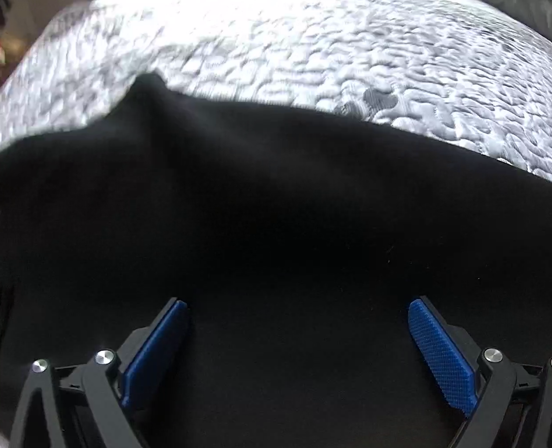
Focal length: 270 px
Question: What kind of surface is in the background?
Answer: A pale, quilted-looking surface, like a mattress

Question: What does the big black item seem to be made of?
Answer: It seems to be made of soft fabric.

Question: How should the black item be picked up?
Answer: Pinch a raised fold and lift gently

Question: I'd like the distance from the camera to the spot at (113, 98). [inches] No need to be exact. Just the number.
Answer: 7

Question: From this vantage point, how far off is the spot at (262, 248)? [inches] No need to be exact. Just the number.
Answer: 4

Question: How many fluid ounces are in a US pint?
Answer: 16 fluid ounces

Question: How far away from the viewer does the white quilted mattress @ (298, 31) sit? [inches] No need to be exact. Just the number.
Answer: 8

